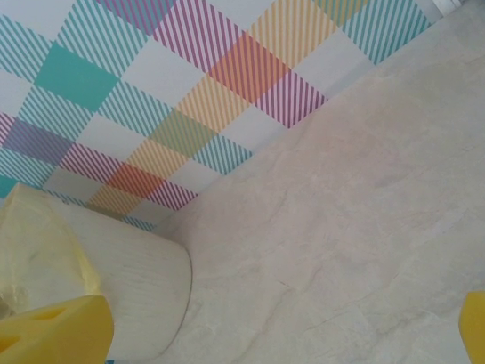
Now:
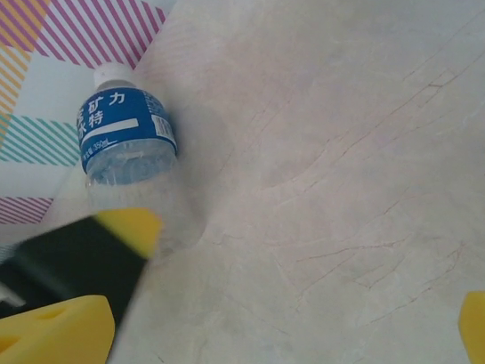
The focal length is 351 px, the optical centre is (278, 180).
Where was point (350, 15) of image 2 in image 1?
[433, 118]
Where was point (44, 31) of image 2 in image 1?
[263, 95]
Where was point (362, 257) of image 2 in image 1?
[423, 216]
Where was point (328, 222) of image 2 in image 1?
[409, 202]
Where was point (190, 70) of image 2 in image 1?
[338, 129]
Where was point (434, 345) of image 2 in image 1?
[451, 249]
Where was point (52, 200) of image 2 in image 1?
[196, 195]
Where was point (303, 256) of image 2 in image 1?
[392, 218]
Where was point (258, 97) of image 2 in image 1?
[379, 146]
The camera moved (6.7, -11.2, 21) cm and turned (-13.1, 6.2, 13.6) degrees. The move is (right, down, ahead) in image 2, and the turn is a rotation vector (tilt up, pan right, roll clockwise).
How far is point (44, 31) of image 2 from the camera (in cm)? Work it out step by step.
Same point in image 1: (263, 95)
Lens distortion: small
Without the rotation = (263, 95) rotated by (13.1, -6.2, -13.6) degrees = (190, 14)
Parallax in x = 190 - 44 = 146 px
Pixels from centre = 190 - 278 = -88 px
Depth = (focal length * move right - pixels from centre * move ahead) / parallax = (351 * 6.7 - (-88) * 21) / 146 = (2351.7 - (-1848)) / 146 = 4199.7 / 146 = 28.8 cm
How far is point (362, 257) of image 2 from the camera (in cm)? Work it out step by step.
Same point in image 1: (423, 216)
Lens distortion: small
Without the rotation = (423, 216) rotated by (13.1, -6.2, -13.6) degrees = (377, 106)
Parallax in y = 106 - 257 = -151 px
Pixels from centre = 106 - 180 = -74 px
Depth = (focal length * move down - pixels from centre * move ahead) / parallax = (351 * (-11.2) - (-74) * 21) / (-151) = (-3931.2 - (-1554)) / (-151) = -2377.2 / (-151) = 15.7 cm
